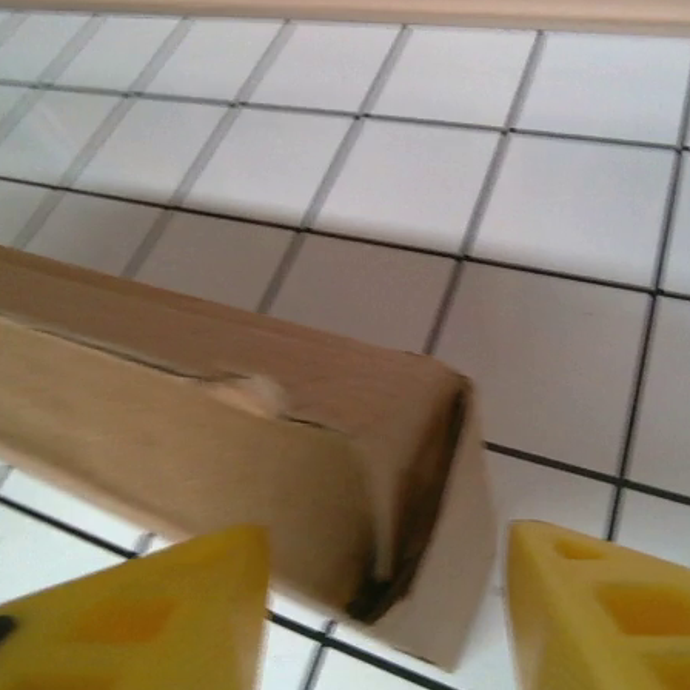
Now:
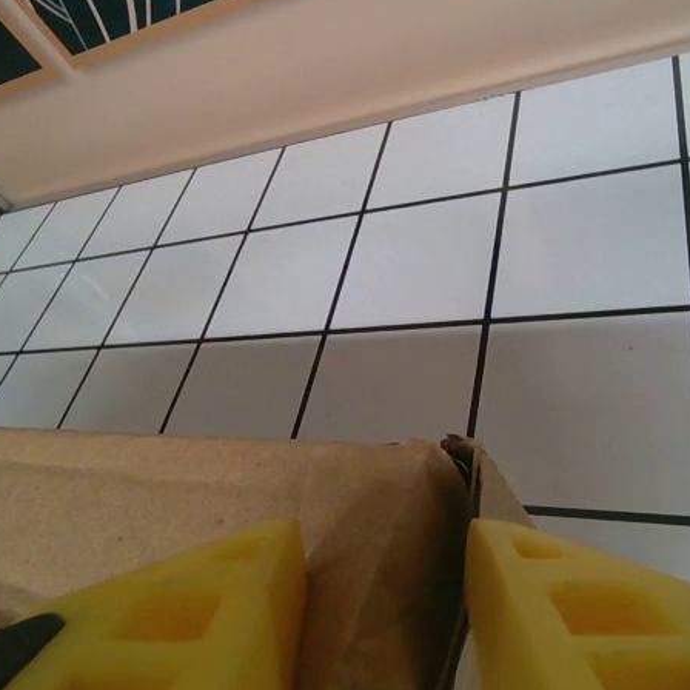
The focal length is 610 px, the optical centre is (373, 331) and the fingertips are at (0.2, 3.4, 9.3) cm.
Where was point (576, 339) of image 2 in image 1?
[543, 294]
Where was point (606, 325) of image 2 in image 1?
[572, 288]
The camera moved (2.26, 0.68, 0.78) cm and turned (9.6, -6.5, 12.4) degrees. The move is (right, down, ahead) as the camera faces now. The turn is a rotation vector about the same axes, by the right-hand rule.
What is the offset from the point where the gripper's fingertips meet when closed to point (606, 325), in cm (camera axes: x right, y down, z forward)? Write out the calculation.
Same point in image 1: (572, 288)
Lens distortion: small
Without the rotation = (572, 288) rotated by (-9.6, 6.5, -12.4) degrees = (647, 339)
Parallax in x = 647 - 606 = 41 px
Pixels from centre = 647 - 373 = 274 px
Depth = (focal length * move right - pixels from centre * move ahead) / parallax = (610 * 2.26 - 274 * 0.78) / 41 = (1378.6 - 213.72) / 41 = 1164.88 / 41 = 28.4 cm
Right of the camera = (x - centre x) * depth / focal length = (606 - 373) * 28.4 / 610 = 10.8 cm
Down from the camera = (y - centre y) * depth / focal length = (325 - 331) * 28.4 / 610 = -0.3 cm
Offset = (right, down, depth) - fingertips = (10.8, -0.3, 28.4) - (0.2, 3.4, 9.3) = (10.6, -3.7, 19.1) cm
Between the fingers? no
